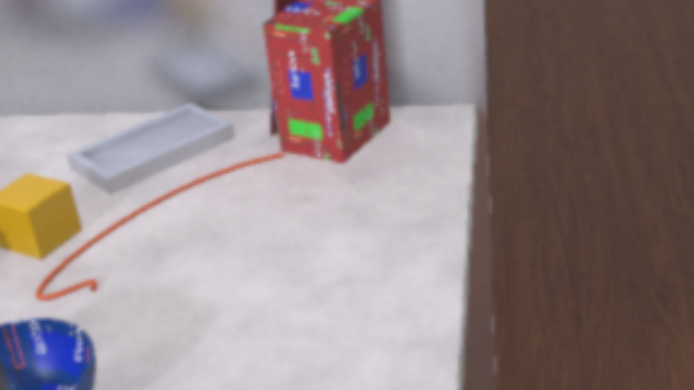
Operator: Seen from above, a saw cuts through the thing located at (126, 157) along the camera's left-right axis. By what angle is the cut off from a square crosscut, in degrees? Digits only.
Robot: 52
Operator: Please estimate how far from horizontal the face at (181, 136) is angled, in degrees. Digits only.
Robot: 6
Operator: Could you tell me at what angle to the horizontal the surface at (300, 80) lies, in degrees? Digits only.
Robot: 90
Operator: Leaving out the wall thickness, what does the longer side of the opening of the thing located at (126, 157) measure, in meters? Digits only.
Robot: 0.12
